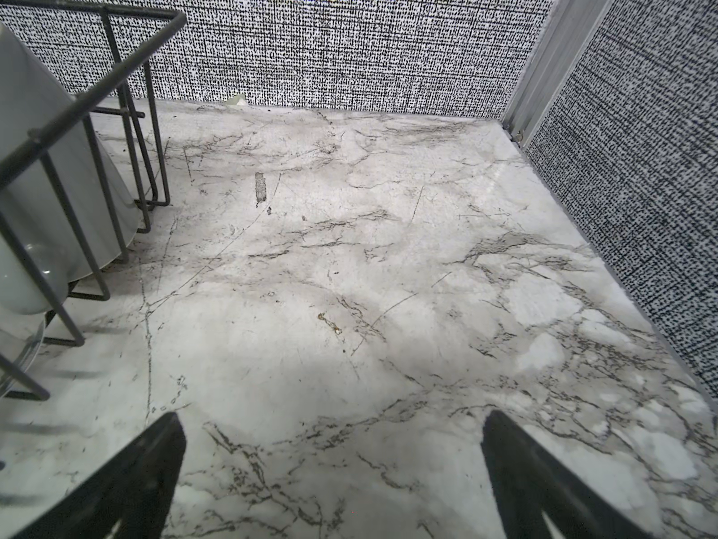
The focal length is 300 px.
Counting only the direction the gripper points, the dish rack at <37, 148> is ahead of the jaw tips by 1.5 in.
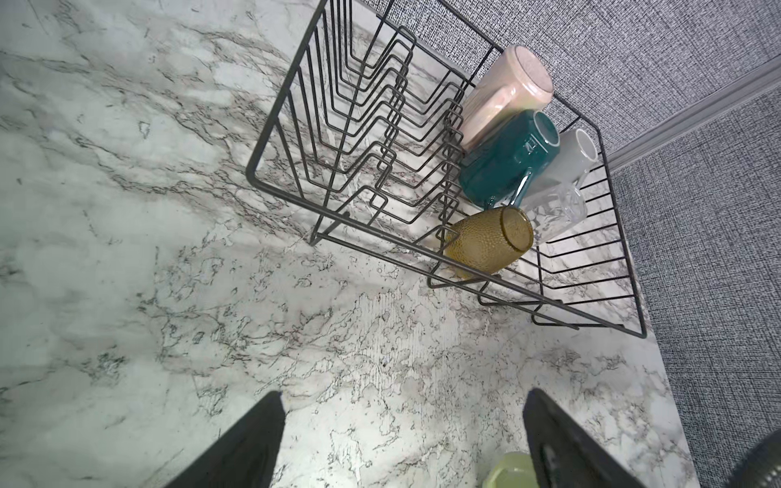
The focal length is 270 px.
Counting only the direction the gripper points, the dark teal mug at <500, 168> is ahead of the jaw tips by 11.1 in.
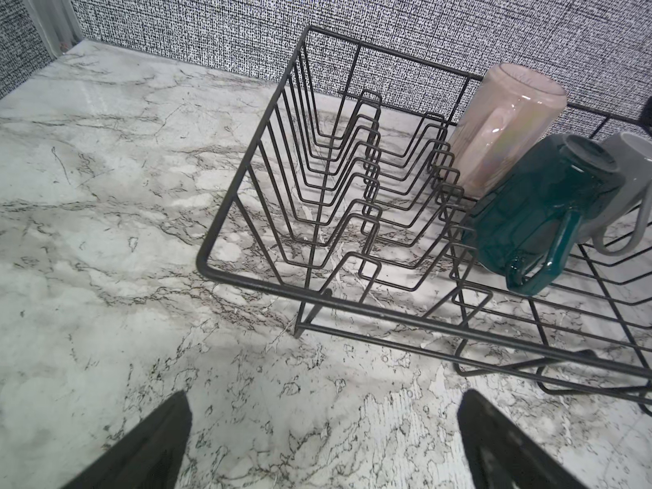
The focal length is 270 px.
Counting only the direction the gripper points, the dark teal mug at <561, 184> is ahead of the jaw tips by 6.0 in.
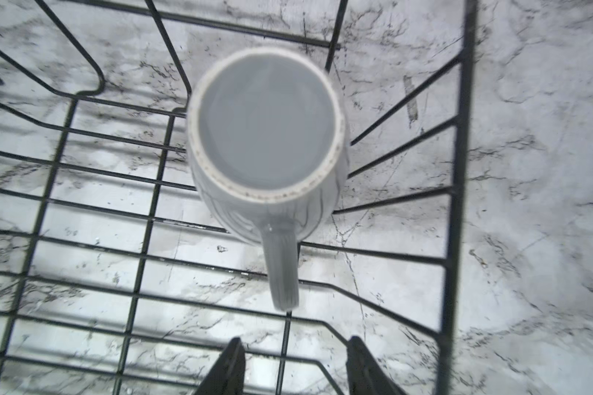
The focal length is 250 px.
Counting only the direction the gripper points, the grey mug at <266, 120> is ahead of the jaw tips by 1.0 in.
